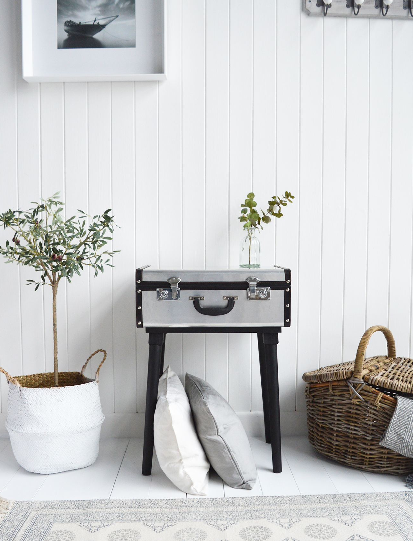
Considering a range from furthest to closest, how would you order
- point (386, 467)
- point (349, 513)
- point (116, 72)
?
point (116, 72) > point (386, 467) > point (349, 513)

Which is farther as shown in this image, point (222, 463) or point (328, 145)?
point (328, 145)

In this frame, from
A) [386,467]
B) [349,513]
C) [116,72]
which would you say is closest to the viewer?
[349,513]

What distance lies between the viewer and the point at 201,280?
5.14 feet

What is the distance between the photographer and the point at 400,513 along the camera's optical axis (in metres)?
1.37

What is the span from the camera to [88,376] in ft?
6.64

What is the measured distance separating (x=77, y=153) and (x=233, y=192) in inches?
28.5

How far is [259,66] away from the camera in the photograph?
1.94 m

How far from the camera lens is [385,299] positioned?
201cm

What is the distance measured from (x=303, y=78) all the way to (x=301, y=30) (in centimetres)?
21

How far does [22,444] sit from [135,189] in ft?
3.67

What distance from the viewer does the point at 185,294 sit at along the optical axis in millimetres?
1571

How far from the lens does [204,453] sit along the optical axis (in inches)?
61.7

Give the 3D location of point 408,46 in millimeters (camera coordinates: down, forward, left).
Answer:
(-1017, 1955, -918)

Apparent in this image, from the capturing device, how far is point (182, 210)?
1970 mm

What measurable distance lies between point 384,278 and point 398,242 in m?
0.18

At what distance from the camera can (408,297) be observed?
79.5 inches

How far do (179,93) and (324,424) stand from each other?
5.01 feet

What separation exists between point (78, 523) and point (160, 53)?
1.81 metres

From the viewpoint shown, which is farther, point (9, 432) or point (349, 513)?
point (9, 432)

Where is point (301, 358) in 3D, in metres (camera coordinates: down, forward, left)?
(0.41, 2.02, -0.44)

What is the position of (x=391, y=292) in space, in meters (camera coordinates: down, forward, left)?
(0.10, 2.01, -0.85)

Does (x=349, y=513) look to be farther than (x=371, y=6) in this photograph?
No
